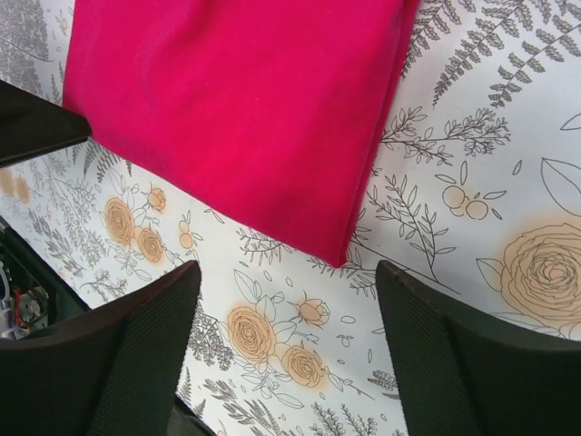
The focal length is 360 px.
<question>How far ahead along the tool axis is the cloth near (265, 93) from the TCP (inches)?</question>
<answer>Approximately 3.1 inches.</answer>
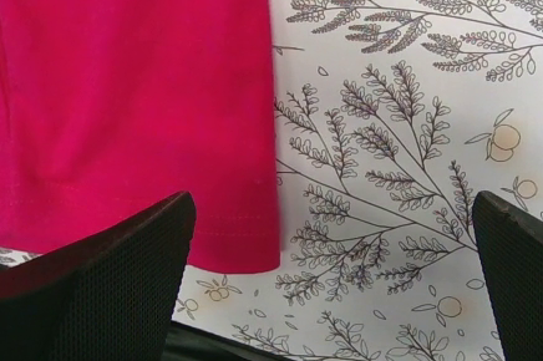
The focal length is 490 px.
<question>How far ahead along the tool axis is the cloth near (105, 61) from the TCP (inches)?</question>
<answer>Approximately 2.4 inches.</answer>
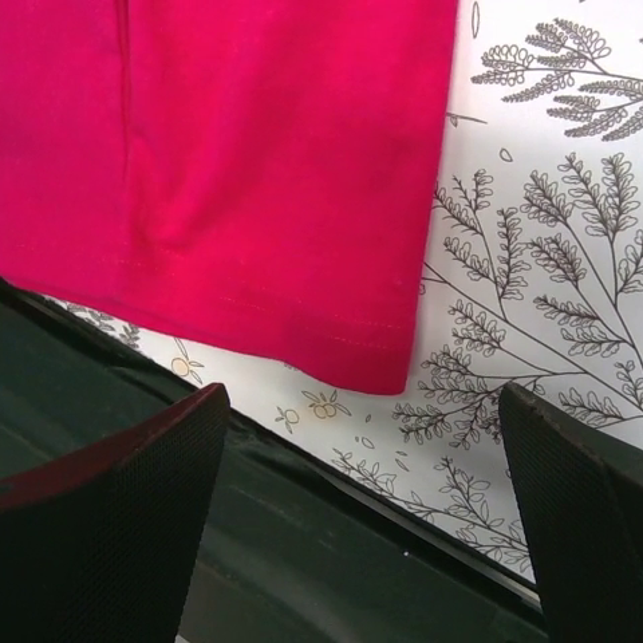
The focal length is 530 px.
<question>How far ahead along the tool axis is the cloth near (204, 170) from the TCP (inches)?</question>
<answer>Approximately 2.7 inches.</answer>
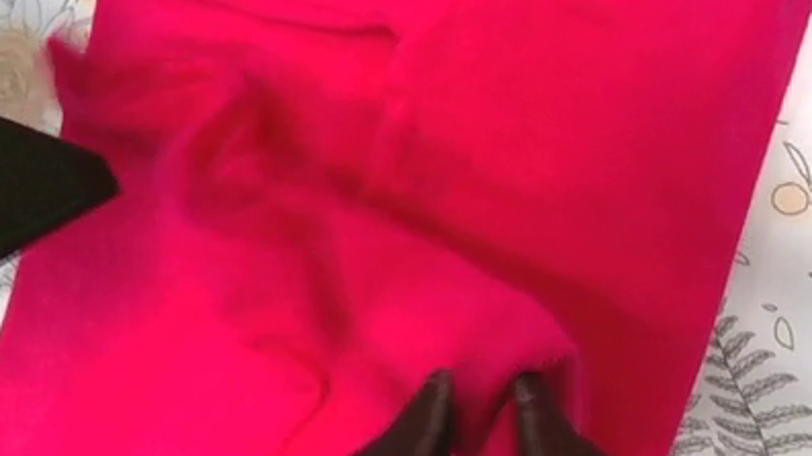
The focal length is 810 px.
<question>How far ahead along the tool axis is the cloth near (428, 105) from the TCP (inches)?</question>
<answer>Approximately 3.6 inches.</answer>
